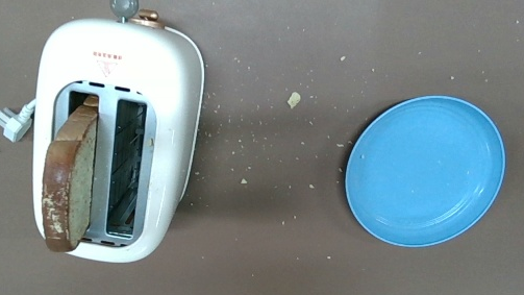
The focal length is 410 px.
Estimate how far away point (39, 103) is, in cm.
34.5
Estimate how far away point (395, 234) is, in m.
0.539
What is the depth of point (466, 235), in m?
0.552
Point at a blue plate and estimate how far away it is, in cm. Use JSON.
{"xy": [426, 166], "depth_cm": 51.8}
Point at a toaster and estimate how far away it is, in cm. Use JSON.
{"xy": [129, 63], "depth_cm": 32.8}
